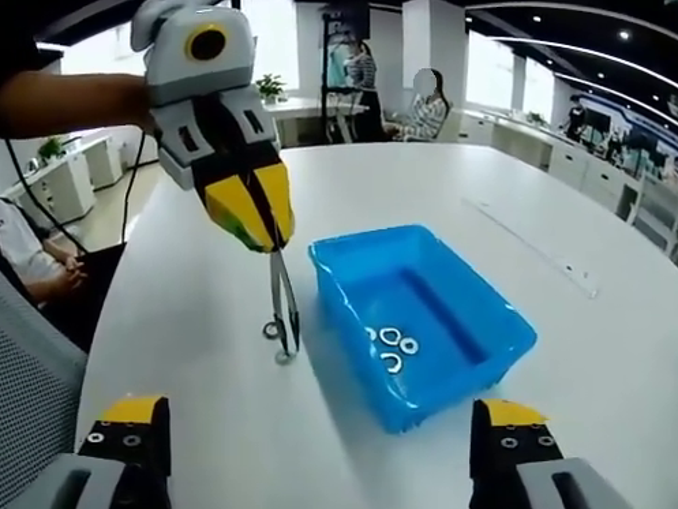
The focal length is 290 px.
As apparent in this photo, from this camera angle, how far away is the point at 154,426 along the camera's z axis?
7.0 centimetres

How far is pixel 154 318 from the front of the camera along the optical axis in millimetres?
235

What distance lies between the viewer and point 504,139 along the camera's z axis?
102.67 inches

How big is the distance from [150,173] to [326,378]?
4168mm

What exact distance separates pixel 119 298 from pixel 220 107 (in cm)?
24.0

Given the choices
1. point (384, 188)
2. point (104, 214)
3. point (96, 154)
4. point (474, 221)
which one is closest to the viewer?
point (474, 221)

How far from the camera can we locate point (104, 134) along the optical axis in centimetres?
293.6

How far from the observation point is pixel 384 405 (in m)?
0.15

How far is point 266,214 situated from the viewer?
0.513ft

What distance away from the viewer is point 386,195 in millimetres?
490

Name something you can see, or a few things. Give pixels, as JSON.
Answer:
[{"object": "washers", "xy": [274, 330]}, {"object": "container", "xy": [459, 377]}, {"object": "tweezers", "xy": [283, 298]}]

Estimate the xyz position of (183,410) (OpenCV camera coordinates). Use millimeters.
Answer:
(-111, 110, 163)

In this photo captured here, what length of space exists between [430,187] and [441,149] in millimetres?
426

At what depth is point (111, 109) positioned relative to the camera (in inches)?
6.97

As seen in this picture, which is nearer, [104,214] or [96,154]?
[104,214]

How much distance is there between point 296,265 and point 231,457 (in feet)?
0.69

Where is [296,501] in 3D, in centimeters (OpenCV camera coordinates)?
(-2.2, 14.2, 12.0)

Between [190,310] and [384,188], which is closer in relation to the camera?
[190,310]
